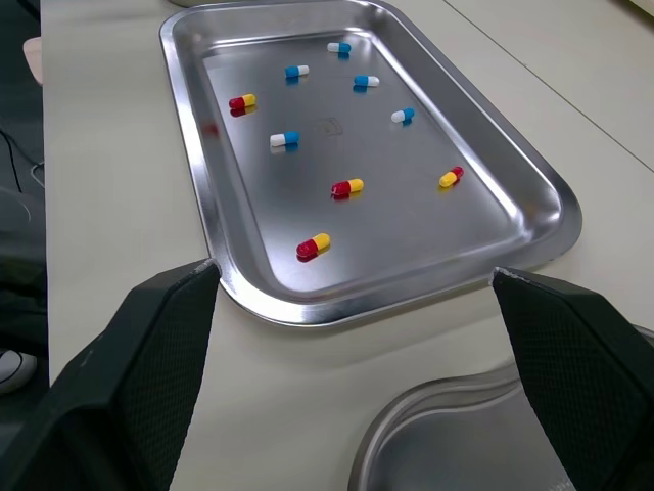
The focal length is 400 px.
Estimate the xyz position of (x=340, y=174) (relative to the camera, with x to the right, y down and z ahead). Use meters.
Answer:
(0.009, -0.048, 0.259)

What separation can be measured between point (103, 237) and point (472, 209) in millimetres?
218

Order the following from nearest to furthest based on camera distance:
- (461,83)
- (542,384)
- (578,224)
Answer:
(542,384) → (578,224) → (461,83)

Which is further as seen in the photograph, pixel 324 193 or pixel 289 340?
pixel 324 193

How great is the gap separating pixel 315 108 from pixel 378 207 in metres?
0.104

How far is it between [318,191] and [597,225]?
0.180 m

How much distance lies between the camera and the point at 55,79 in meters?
0.301

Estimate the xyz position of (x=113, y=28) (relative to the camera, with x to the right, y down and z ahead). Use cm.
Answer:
(-18.8, -19.5, 34.8)

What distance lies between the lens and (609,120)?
325 mm

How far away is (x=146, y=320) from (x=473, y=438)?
150 mm

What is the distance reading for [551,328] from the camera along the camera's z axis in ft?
0.255

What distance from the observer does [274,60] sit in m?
0.333

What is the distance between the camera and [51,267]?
0.672 ft

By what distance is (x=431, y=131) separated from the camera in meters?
0.294

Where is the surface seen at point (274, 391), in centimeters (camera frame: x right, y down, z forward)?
(-2.3, 6.2, 17.2)

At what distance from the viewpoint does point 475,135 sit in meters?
0.278

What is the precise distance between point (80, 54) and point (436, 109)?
292 mm

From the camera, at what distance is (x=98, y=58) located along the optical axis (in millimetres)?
320

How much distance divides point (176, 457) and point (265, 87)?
290mm

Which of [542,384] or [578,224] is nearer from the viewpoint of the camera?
[542,384]

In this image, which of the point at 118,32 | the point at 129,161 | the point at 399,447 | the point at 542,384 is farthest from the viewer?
the point at 118,32

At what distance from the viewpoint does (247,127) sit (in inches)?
11.02

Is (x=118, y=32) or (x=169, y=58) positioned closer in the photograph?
(x=169, y=58)
